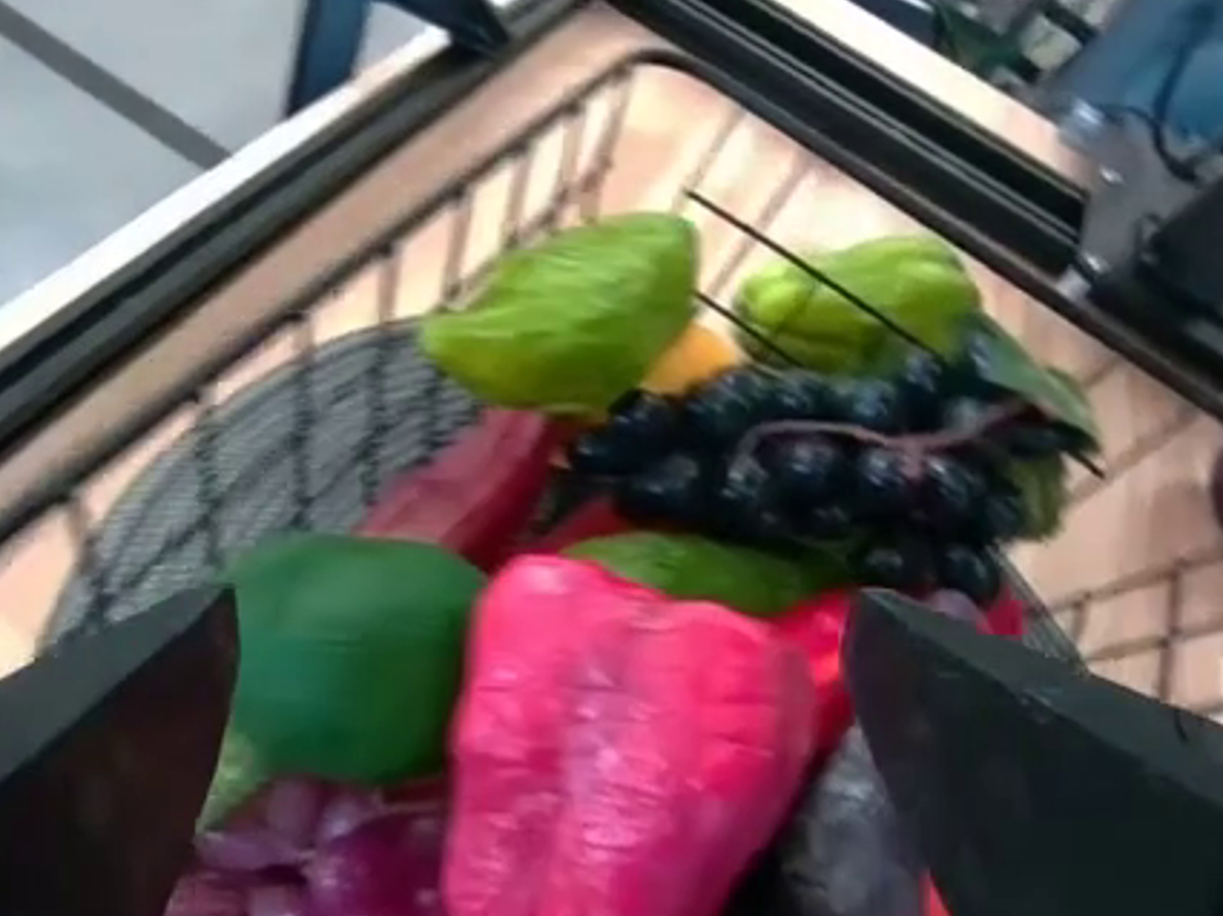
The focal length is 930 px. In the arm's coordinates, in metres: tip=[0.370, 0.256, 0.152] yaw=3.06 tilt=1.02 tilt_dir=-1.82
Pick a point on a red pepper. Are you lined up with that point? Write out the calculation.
Red pepper: at (633, 730)
Going straight down, the gripper lands at: (398, 853)
Gap right in the picture ~ 0.026 m
Gap up in the picture ~ 0.005 m
Picture right, in the arm's axes = (cos(yaw), sin(yaw)) = (cos(3.06), sin(3.06)) = (-0.997, 0.082)
Picture up, in the arm's axes = (-sin(yaw), cos(yaw)) = (-0.082, -0.997)
Move = gap right * picture right + gap up * picture up = 0.026 * (-0.997, 0.082) + 0.005 * (-0.082, -0.997) = (-0.026, -0.003) m
Goal = tip + move = (0.370, 0.256) + (-0.026, -0.003) = (0.344, 0.253) m
Distance to move = sqrt((-0.026)**2 + (-0.003)**2) = 0.026 m
Lined up (within 0.02 m)? 0.026 >= 0.02, so no
